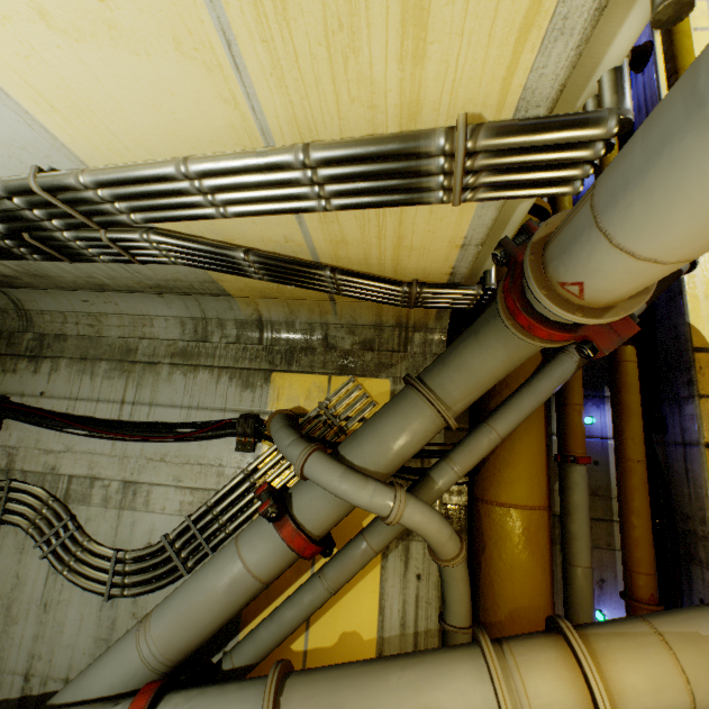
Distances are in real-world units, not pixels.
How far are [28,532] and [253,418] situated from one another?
8.58ft

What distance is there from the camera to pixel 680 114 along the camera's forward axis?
1.01 meters

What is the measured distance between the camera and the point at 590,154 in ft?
4.66

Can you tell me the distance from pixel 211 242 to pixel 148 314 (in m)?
2.08

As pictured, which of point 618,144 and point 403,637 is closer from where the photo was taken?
point 403,637

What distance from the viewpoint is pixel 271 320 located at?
3976 millimetres

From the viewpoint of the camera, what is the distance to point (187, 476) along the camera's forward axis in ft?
12.4

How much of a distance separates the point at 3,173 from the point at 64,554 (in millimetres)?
3597

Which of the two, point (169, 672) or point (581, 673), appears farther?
point (169, 672)

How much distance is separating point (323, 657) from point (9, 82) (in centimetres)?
448

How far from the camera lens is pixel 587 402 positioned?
403 centimetres

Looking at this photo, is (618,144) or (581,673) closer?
(581,673)

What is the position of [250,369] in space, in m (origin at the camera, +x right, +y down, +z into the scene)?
(-1.16, 0.16, 3.99)

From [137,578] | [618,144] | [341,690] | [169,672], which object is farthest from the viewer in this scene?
[618,144]

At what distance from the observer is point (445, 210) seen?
2076mm

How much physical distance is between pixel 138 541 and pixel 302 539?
2.06m

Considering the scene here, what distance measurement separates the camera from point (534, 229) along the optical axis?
224 cm

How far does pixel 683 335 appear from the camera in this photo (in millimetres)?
3717

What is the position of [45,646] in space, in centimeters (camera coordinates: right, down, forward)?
(-307, 290, 355)

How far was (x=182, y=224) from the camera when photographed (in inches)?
95.7

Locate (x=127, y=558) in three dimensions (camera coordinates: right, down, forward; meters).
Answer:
(-2.27, 2.05, 3.58)

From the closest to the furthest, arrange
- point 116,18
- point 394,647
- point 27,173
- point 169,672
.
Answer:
point 116,18
point 27,173
point 169,672
point 394,647

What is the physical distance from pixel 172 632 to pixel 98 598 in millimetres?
1439
